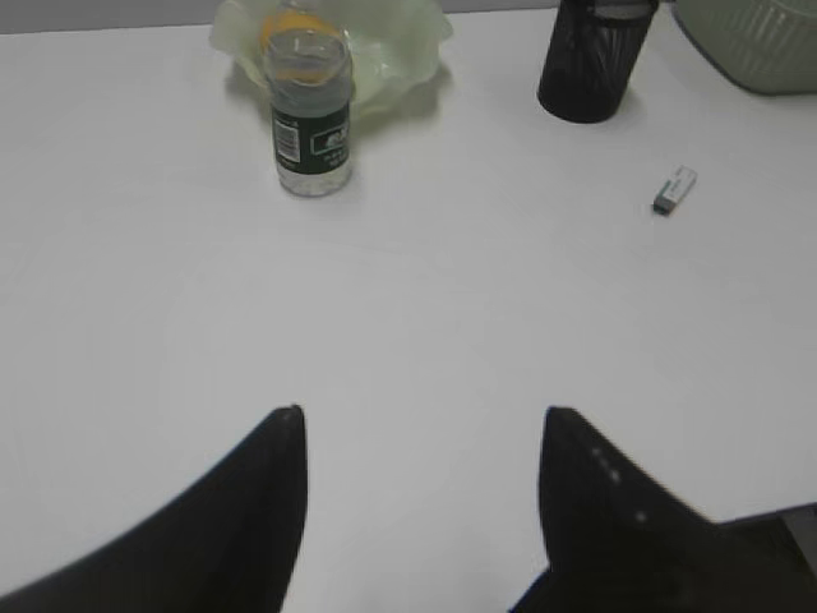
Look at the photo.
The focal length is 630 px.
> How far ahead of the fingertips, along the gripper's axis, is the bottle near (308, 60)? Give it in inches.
14 in
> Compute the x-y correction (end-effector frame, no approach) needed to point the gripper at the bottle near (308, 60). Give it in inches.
left by 3 in; up by 3 in
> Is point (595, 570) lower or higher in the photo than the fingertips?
lower
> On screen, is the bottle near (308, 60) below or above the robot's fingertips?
above
